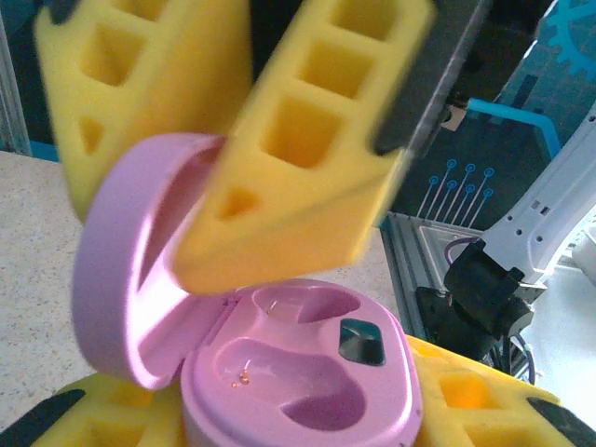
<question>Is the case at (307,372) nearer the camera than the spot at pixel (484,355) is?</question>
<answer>yes</answer>
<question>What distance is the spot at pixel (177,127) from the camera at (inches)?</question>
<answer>2.7in</answer>
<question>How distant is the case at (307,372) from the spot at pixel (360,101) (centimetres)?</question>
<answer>4.6cm</answer>
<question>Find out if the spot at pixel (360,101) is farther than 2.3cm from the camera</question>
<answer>yes</answer>
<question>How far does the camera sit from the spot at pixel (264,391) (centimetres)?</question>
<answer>6.2cm</answer>
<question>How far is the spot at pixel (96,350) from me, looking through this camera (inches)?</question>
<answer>2.0in</answer>
